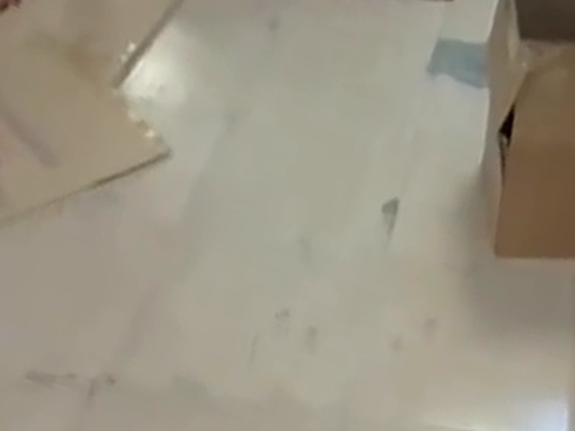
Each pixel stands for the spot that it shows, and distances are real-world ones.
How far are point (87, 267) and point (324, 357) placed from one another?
62.5 centimetres

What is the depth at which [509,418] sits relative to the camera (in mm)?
2033

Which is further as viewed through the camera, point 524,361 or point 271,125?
point 271,125

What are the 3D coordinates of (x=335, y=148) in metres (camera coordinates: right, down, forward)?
(0.131, -0.178, 2.846)

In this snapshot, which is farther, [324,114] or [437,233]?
[324,114]

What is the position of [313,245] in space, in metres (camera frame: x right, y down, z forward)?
(0.066, 0.075, 2.575)

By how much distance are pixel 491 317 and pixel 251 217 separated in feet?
2.24

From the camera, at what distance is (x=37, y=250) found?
2.53 metres

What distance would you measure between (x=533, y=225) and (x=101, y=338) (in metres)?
0.99

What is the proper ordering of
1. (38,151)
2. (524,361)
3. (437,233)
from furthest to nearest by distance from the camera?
(38,151)
(437,233)
(524,361)

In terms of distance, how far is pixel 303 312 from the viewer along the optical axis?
2378mm

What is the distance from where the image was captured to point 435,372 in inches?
84.92

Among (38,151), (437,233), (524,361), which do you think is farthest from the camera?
(38,151)

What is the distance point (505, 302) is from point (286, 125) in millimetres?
888

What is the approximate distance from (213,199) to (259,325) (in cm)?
47.7

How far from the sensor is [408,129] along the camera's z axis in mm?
2870

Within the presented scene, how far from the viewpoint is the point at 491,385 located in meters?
2.11

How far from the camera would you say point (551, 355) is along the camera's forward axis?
217.0 centimetres

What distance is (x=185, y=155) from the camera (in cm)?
287.2

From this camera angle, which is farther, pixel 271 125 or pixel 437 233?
pixel 271 125

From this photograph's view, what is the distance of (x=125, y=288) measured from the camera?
2.47 metres

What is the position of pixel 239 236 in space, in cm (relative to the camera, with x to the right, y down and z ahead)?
(-11.5, 5.3, 259.7)

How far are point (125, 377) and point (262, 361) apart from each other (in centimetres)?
28.8
